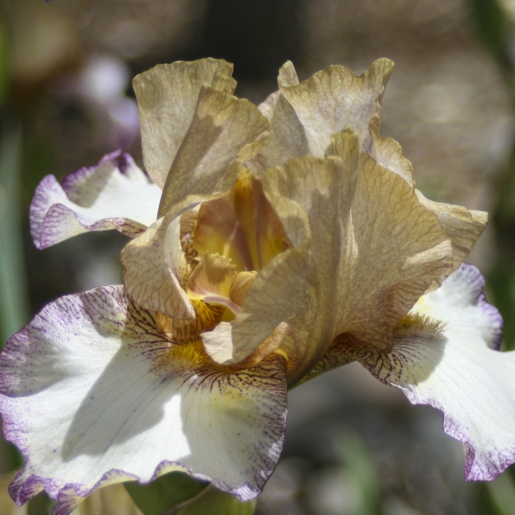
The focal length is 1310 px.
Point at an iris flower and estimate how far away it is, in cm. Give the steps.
Pixel: (261, 295)
Opposite edges: (8, 342), (479, 277)
Size in the image = √((479 - 8)² + (342 - 277)²) = 475 px
Physical size ≈ 9.0 cm
Distance = focal length · physical size / size in the image = 1310 · 9.0 / 475 = 24.8 cm
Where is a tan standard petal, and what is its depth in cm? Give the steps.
Pixel: (346, 253)
Opposite edges: (291, 383), (383, 168)
Size in the image = √((383 - 291)² + (383 - 168)²) = 234 px
Physical size ≈ 4.4 cm
Distance = focal length · physical size / size in the image = 1310 · 4.4 / 234 = 24.6 cm
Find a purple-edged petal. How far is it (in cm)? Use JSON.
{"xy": [129, 403], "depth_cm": 23.8}
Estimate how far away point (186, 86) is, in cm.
25.1
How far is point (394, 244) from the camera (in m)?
0.249
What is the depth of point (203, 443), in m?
0.232
